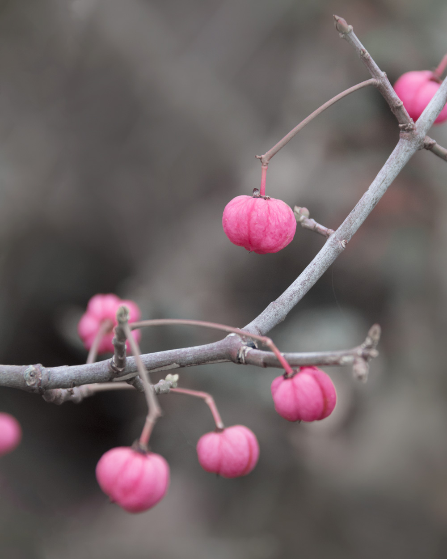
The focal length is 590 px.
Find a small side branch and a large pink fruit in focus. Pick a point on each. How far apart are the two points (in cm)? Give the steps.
Small side branch: at (323, 357), depth ≈ 8.9 cm
Large pink fruit in focus: at (259, 223), depth ≈ 11.9 cm
Difference in the image plane ≈ 2.5 cm
Depth difference = 11.9 − 8.9 = 3.0 cm
Straight-line distance = √(difference in the image plane² + depth difference²) = √(2.5² + 3.0²) = 3.9 cm
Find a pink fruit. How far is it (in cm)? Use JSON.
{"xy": [133, 478], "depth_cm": 9.4}
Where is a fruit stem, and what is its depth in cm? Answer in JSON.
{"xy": [217, 327], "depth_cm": 9.7}
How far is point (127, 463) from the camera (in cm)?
9.5
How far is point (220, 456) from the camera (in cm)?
10.7
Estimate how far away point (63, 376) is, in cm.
11.4
